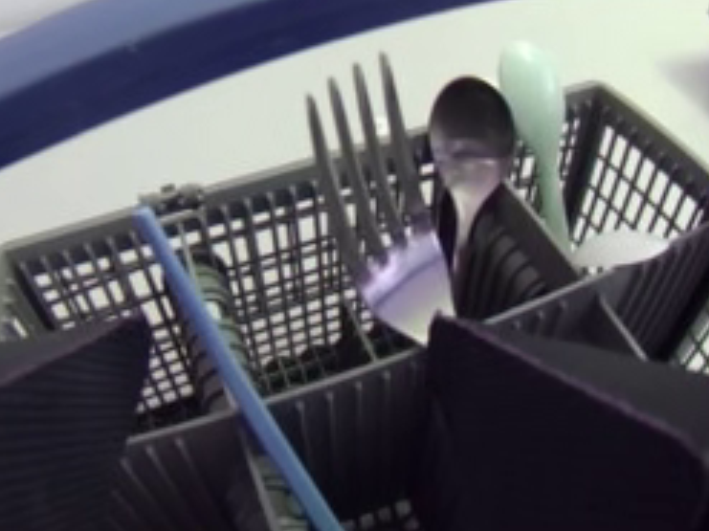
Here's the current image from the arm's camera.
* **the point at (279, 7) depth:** 6.8 centimeters
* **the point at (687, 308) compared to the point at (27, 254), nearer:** The point at (27, 254)
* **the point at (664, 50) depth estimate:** 45.3 centimeters
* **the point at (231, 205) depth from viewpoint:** 19.5 centimeters
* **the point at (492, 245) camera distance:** 20.7 centimeters
